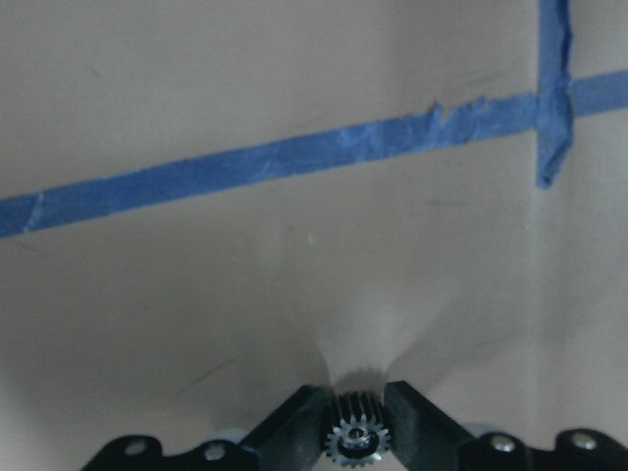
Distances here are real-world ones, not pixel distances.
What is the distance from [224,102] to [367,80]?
0.118ft

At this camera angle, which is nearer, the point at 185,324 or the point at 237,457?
the point at 237,457

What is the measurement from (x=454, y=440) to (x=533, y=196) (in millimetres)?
69

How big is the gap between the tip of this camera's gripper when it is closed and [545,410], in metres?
0.069

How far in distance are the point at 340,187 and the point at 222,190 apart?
32 mm

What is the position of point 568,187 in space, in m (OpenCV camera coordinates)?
(0.071, -0.014, 0.129)

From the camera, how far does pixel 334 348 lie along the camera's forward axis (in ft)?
0.473

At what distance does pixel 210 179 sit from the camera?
12.0 cm

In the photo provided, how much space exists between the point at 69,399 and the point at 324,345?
8.3 cm

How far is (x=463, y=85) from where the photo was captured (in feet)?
0.380

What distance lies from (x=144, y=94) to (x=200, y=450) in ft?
0.284

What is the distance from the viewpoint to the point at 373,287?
5.37 inches

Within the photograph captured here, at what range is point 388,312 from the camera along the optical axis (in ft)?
0.460

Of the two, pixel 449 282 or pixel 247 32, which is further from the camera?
pixel 449 282

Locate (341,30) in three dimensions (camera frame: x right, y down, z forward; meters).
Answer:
(0.006, -0.049, 0.108)

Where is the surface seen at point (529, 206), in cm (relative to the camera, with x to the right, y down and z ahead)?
(6.1, -0.9, 13.0)

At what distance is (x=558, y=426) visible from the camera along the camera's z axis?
165 millimetres

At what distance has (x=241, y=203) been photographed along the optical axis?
4.85 inches

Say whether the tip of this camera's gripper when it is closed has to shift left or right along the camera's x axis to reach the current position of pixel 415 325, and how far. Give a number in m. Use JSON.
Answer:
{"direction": "right", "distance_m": 0.019}

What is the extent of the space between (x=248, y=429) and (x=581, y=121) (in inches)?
5.44

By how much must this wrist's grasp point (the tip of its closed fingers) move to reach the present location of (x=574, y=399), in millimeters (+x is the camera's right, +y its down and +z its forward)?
(79, 0, 0)

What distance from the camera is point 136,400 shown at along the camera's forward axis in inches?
5.75

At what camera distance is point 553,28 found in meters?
0.112

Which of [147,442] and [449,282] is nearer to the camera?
[147,442]
